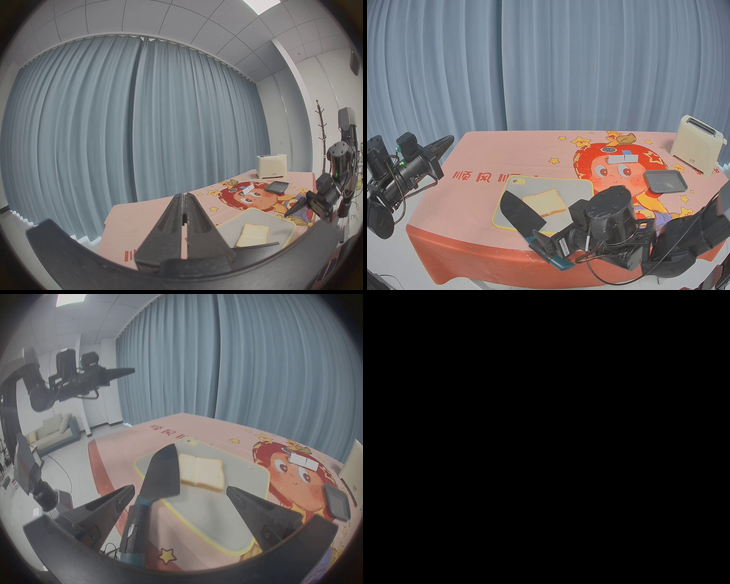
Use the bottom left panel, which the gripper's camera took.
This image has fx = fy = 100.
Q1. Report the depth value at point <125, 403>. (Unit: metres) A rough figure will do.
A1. That's 2.50 m.

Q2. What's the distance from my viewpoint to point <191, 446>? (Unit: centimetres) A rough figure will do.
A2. Maybe 27 cm.

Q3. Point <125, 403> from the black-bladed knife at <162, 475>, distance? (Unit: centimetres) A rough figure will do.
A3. Just about 302 cm.

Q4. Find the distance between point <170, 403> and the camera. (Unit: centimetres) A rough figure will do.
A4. That's 150 cm.

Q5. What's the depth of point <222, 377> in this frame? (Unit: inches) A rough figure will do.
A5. About 32 in from the camera.

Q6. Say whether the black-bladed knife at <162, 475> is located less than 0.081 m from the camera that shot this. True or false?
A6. False.

